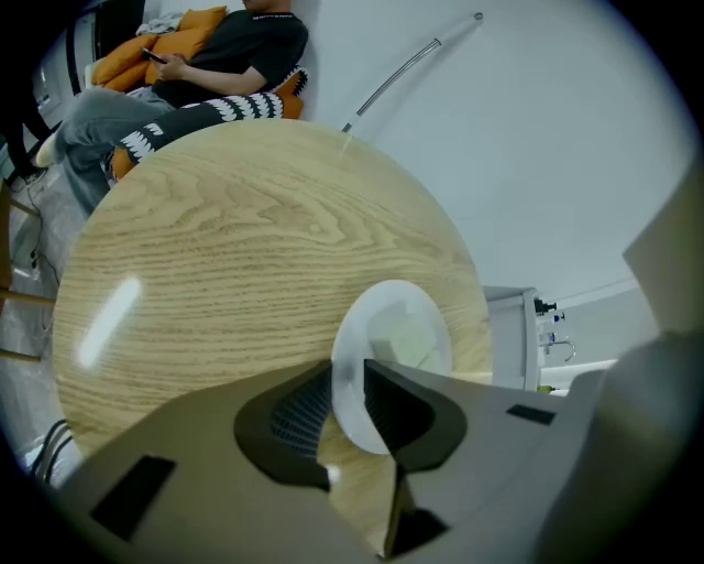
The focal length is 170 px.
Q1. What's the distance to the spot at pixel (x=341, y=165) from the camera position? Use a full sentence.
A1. The camera is separated from the spot at pixel (x=341, y=165) by 0.171 m.

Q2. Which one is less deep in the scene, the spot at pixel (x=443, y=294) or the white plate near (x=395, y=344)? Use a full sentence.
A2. In the comparison between the spot at pixel (x=443, y=294) and the white plate near (x=395, y=344), the closer to the camera is the white plate near (x=395, y=344).

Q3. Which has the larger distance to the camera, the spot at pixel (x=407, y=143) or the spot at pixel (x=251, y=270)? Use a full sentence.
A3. Of the spot at pixel (x=407, y=143) and the spot at pixel (x=251, y=270), the one with the larger depth is the spot at pixel (x=407, y=143).

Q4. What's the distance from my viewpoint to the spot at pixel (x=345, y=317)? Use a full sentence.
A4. The spot at pixel (x=345, y=317) has a depth from the camera of 0.125 m.

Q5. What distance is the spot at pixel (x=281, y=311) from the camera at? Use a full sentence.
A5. The spot at pixel (x=281, y=311) is at a depth of 0.099 m.

